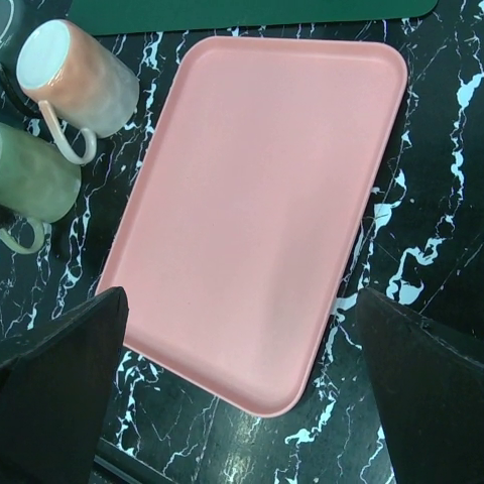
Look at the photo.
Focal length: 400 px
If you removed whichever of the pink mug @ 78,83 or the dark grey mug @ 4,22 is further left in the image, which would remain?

the pink mug

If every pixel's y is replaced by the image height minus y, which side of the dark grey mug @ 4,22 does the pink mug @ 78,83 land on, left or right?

right

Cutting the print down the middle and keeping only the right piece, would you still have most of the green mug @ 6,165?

no

